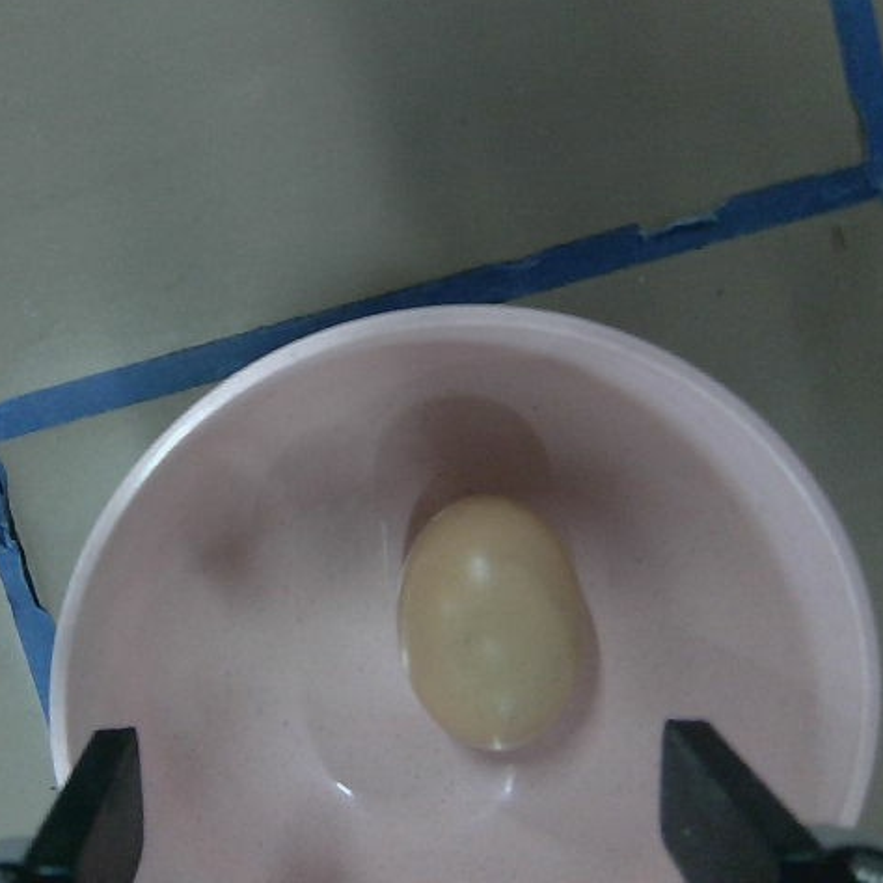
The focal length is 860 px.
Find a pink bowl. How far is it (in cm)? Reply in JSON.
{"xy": [250, 602], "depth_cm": 20.7}
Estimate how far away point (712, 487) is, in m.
0.170
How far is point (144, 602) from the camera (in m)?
0.173
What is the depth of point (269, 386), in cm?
15.3
